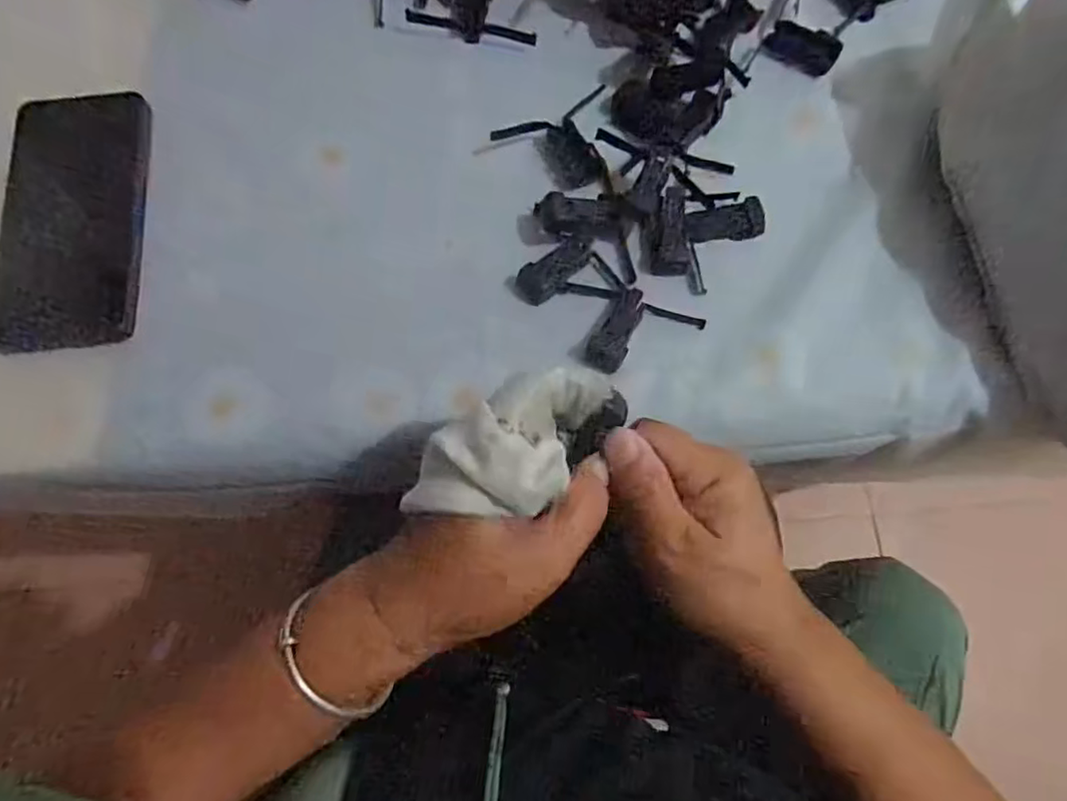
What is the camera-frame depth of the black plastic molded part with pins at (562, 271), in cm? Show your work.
Edge pixels: (512, 283), (624, 284)
True size parallel to the image plane ≈ 6.5 cm
Size in pixels = √((624 - 512)² + (284 - 283)²) = 112 px
Focal length ≈ 620 px
Depth = focal length · true size / size in pixels = 620 · 6.5 / 112 = 36.0 cm
